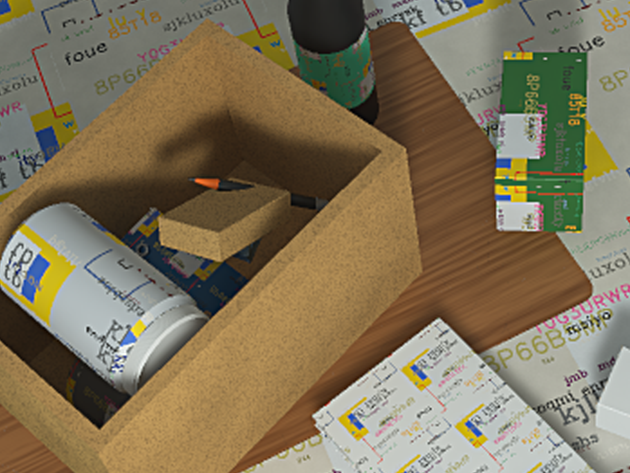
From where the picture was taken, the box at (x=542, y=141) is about 114.7 cm away.
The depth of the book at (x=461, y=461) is 108.1 cm.
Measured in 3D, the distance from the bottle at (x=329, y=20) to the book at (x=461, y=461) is 34.5 cm.
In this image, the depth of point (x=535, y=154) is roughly 114.2 cm.
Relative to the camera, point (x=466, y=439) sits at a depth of 108.9 cm.
